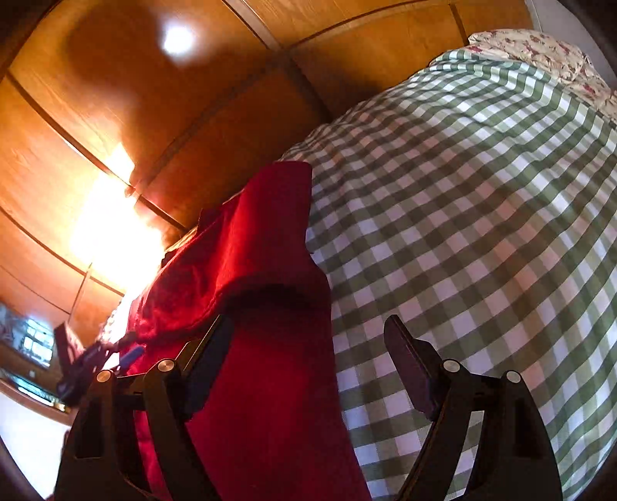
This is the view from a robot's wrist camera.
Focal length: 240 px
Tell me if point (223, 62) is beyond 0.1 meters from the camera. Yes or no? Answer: Yes
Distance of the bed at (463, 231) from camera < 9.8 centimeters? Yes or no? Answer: No
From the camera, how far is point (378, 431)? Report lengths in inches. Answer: 4.7 inches
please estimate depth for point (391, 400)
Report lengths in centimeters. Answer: 12.7 centimeters
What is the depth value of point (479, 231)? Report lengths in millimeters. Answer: 152 millimeters
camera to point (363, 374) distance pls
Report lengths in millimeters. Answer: 148 millimeters
